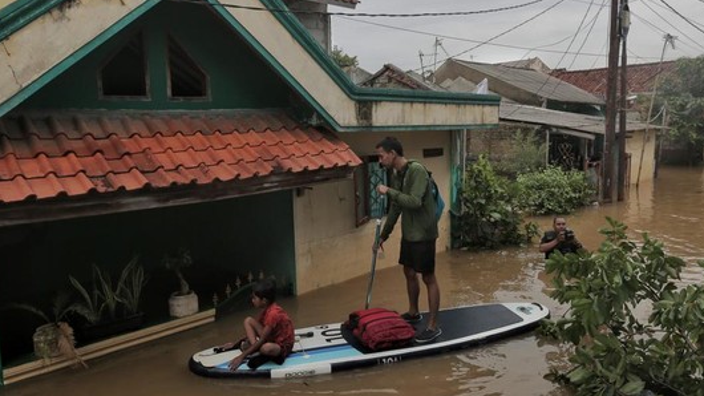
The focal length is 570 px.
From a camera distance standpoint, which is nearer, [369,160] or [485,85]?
[369,160]

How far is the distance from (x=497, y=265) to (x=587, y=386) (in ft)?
19.9

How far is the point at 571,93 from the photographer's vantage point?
29126 mm

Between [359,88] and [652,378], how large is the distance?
18.1ft

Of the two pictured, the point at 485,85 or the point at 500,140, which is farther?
the point at 500,140

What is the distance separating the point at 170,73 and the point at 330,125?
7.46ft

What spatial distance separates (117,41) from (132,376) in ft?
12.4

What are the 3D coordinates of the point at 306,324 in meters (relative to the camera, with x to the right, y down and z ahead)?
(-0.63, 1.77, 7.96)

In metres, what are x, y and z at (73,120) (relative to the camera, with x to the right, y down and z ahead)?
(-3.02, -0.84, 6.35)

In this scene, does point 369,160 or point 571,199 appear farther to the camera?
point 571,199

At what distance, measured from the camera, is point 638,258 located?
5.21 metres

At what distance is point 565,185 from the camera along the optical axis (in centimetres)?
1754

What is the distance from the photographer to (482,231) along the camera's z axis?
1233cm

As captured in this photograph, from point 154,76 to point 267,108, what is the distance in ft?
5.62

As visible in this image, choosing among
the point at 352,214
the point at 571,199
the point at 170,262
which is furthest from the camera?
the point at 571,199

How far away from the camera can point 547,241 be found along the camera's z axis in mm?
8143

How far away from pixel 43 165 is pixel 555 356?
5.93 meters

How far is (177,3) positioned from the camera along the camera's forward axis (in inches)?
278

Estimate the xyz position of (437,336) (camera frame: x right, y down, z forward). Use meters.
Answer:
(1.03, 1.67, 6.82)

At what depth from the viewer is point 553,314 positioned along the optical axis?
8.34 metres

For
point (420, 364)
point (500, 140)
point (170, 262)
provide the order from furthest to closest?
1. point (500, 140)
2. point (170, 262)
3. point (420, 364)

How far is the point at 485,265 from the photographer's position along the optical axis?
1123 cm

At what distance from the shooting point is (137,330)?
23.7 ft
